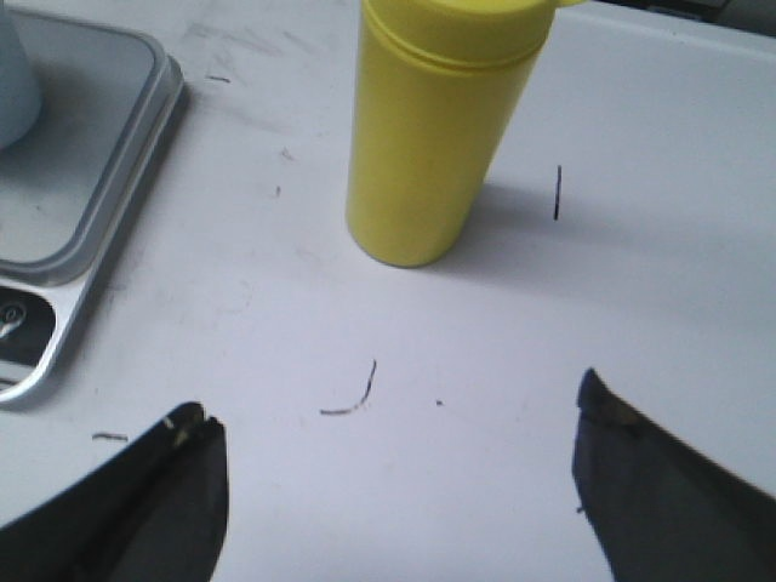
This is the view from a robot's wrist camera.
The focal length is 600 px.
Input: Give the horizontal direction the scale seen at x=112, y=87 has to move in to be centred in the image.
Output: right
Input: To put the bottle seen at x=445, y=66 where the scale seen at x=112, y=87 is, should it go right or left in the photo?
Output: left
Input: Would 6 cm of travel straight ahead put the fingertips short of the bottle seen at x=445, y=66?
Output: yes
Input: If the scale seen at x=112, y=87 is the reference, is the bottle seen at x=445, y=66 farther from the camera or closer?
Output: closer
